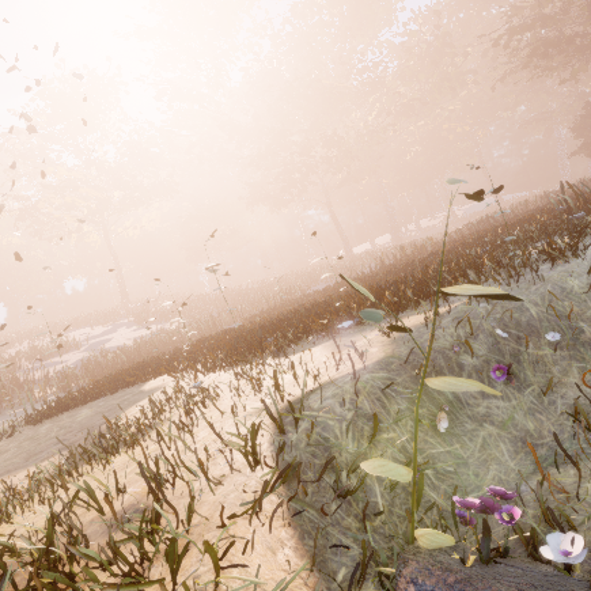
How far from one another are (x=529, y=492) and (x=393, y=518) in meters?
1.04

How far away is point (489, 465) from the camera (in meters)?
3.74

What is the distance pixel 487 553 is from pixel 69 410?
39.2ft

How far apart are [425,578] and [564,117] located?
68542 millimetres

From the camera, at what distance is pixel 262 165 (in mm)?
47642

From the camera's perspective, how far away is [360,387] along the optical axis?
3.99 metres

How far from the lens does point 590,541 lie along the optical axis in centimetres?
257

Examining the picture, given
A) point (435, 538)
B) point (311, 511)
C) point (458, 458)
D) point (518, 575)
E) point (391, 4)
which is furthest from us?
point (391, 4)

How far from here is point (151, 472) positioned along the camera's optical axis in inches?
142

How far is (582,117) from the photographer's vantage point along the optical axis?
41.1m

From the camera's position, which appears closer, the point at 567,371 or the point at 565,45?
the point at 567,371

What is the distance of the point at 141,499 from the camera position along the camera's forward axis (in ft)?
11.7

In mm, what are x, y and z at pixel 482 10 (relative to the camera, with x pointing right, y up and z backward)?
(23547, 35895, -53092)

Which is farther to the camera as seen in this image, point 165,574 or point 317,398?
point 317,398

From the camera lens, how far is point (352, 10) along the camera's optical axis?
164ft

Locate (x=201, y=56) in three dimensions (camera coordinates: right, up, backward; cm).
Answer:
(-1181, 3021, -5378)

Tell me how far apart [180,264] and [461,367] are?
74.5m

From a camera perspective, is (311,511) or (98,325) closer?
(311,511)

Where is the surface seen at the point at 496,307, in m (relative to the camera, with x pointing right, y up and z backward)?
(2.18, -0.12, -4.70)

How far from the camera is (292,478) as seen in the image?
122 inches

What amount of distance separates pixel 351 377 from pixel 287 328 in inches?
188

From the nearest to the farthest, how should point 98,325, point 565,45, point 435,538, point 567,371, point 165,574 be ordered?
point 435,538
point 165,574
point 567,371
point 565,45
point 98,325

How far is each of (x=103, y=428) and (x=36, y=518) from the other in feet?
13.6
